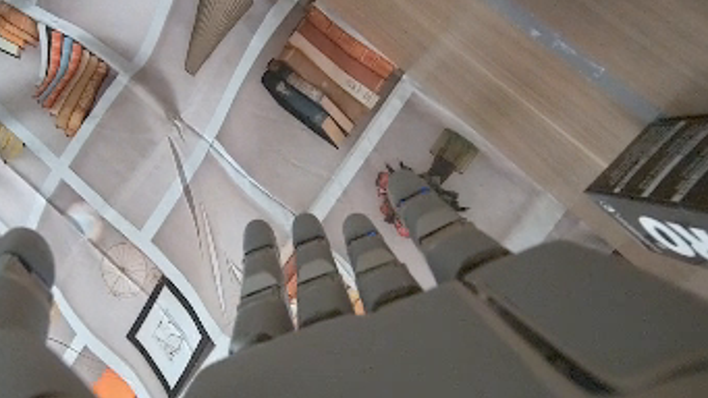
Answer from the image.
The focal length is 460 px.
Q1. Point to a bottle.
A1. This photo doesn't show any bottle.

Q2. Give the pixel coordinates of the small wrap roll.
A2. I can't tell, because I don't see any small wrap roll.

